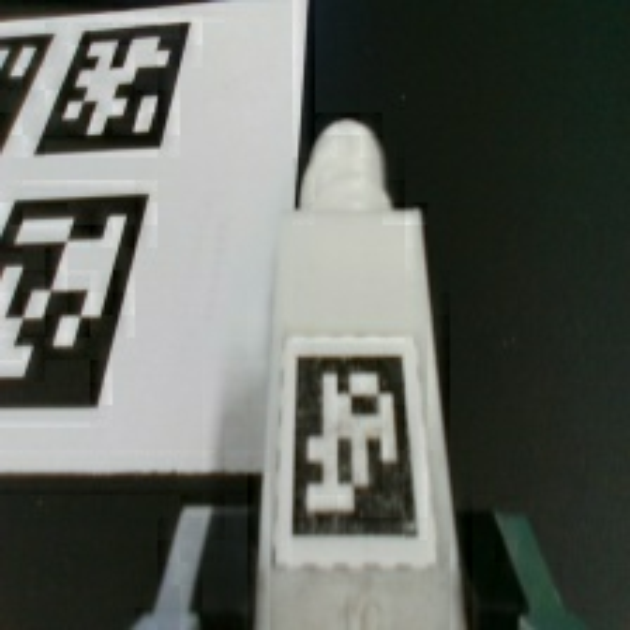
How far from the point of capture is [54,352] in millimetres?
128

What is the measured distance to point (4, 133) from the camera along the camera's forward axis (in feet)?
0.56

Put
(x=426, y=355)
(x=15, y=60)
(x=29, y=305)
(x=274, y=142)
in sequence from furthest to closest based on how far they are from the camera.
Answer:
(x=15, y=60)
(x=274, y=142)
(x=29, y=305)
(x=426, y=355)

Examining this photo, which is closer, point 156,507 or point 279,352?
point 279,352

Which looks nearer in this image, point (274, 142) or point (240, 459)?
point (240, 459)

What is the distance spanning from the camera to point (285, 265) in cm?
8.1

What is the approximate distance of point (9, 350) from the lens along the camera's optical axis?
130mm

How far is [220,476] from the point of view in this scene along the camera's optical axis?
0.11 meters

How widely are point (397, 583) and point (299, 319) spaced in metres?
0.03

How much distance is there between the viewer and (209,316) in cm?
12.9

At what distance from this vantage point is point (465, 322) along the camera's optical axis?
12.2 cm

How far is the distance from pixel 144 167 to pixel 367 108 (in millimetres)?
81

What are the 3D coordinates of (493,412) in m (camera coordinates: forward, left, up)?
(0.111, -0.043, -0.014)

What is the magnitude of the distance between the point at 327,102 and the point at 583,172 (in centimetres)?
8.7

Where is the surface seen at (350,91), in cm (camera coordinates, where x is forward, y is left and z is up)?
(16.8, -1.2, 4.6)

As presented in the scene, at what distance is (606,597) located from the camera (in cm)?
9.3

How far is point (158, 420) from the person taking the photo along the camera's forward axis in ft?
0.38

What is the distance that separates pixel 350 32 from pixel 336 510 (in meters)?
0.14

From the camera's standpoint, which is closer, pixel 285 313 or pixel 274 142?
pixel 285 313

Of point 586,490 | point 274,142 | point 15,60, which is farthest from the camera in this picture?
point 15,60

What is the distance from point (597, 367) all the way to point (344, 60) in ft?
0.35

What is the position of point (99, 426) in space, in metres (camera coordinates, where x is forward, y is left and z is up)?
(0.117, 0.058, -0.017)

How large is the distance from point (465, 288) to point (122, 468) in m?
0.10
